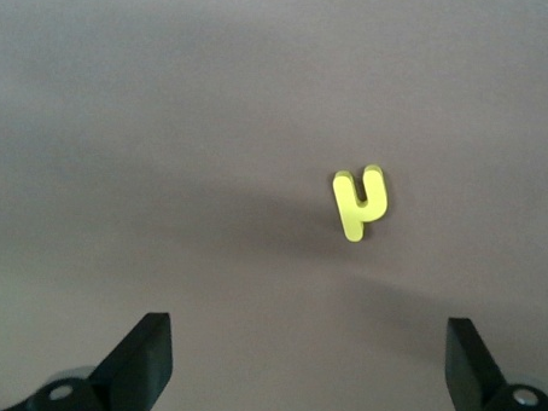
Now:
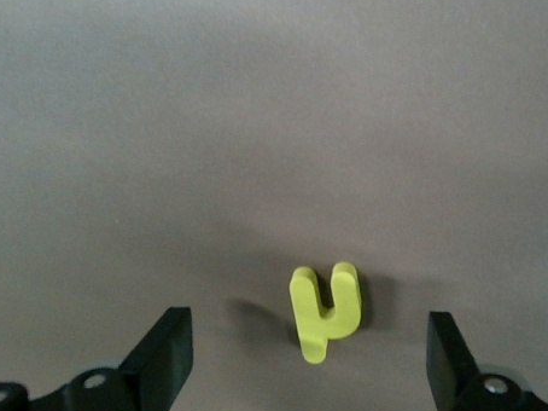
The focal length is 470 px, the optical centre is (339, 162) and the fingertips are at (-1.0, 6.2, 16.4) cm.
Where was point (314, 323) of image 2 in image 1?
[353, 210]
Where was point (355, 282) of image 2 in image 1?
[381, 178]
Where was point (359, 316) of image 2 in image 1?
[386, 203]
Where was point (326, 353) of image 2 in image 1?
[363, 233]
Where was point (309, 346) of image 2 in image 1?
[349, 228]
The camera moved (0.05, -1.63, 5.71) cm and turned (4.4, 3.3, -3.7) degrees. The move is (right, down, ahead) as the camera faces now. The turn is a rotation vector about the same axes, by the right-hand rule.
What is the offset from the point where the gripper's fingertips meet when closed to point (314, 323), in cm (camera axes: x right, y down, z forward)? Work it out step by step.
Same point in image 1: (353, 210)
Lens distortion: small
Corrected for the turn = (353, 210) rotated by (-4.4, -3.3, 3.7) degrees = (322, 247)
Shift in y = 247 − 323 = -76 px
Pixels from centre = 247 − 162 = 85 px
Depth = (focal length × move down − pixels from centre × move ahead) / shift = (470 × (-1.63) − 85 × 5.71) / (-76) = (-766.1 − 485.35) / (-76) = -1251.45 / (-76) = 16.5 cm
Right of the camera = (x − centre x) × depth / focal length = (314 − 339) × 16.5 / 470 = -0.9 cm
Down from the camera = (y − centre y) × depth / focal length = (323 − 162) × 16.5 / 470 = 5.7 cm
From the fingertips = (right, down, depth) − fingertips = (-0.9, 5.7, 16.5) − (-1.0, 6.2, 16.4) = (0.1, -0.5, 0.1) cm
Would closing now pinch that exact spot? yes
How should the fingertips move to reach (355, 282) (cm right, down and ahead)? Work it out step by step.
Same point in image 1: (381, 178)
Lens distortion: small
Corrected for the turn = (381, 178) rotated by (-4.4, -3.3, 3.7) degrees = (352, 216)
Shift in y = 216 − 282 = -66 px
Pixels from centre = 216 − 162 = 54 px
Depth = (focal length × move down − pixels from centre × move ahead) / shift = (470 × (-1.63) − 54 × 5.71) / (-66) = (-766.1 − 308.34) / (-66) = -1074.44 / (-66) = 16.3 cm
Right of the camera = (x − centre x) × depth / focal length = (355 − 339) × 16.3 / 470 = 0.6 cm
Down from the camera = (y − centre y) × depth / focal length = (282 − 162) × 16.3 / 470 = 4.2 cm
From the fingertips = (right, down, depth) − fingertips = (0.6, 4.2, 16.3) − (-1.0, 6.2, 16.4) = (1.6, -2.0, -0.1) cm
Would closing now pinch that exact spot? no
